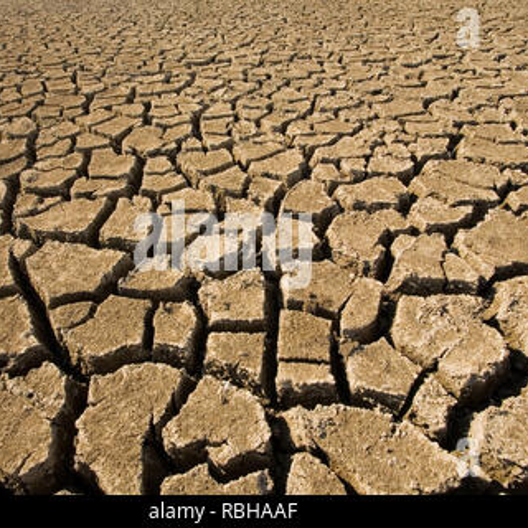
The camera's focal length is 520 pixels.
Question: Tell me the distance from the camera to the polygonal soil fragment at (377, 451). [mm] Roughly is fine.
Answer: The z-distance from the camera to the polygonal soil fragment at (377, 451) is 730 millimetres.

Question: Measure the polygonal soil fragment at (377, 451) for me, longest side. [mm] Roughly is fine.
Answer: Based on the photo, the length of the polygonal soil fragment at (377, 451) is estimated at 250 millimetres.

